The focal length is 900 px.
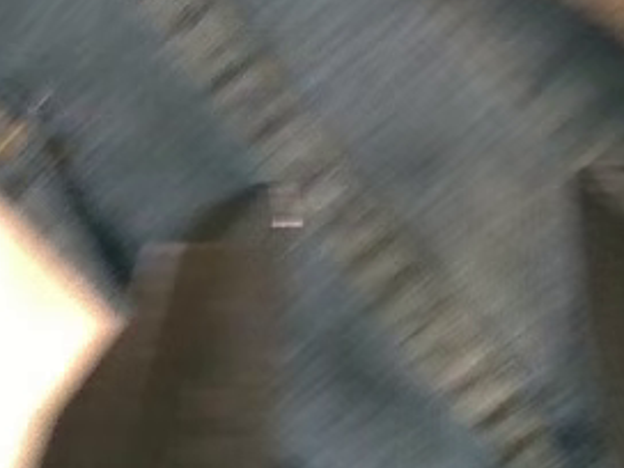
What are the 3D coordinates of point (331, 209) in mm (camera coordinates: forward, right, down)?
(138, 3, -4)

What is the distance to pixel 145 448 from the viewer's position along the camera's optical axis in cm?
6.7

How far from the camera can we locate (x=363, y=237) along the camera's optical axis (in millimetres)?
137

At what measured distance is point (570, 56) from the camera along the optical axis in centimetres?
13.4

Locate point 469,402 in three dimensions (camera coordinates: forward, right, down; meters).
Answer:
(0.129, 0.022, 0.024)

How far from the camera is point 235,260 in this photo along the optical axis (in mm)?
81

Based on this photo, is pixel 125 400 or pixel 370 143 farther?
pixel 370 143

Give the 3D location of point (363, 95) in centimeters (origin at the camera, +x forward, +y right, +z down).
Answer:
(13.9, 0.8, -2.2)

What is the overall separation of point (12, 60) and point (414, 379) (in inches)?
3.36

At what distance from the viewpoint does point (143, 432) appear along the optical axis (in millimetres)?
68

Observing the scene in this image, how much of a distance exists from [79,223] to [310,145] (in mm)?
41

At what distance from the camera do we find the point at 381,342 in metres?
0.13

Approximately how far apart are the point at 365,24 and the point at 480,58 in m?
0.02

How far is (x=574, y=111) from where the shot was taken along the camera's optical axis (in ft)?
0.44

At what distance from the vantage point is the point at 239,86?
0.14 metres

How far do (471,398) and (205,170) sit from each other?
0.05 meters

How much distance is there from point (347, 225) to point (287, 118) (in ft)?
0.06

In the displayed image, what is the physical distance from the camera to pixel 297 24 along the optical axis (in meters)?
0.14

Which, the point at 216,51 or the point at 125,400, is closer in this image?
the point at 125,400
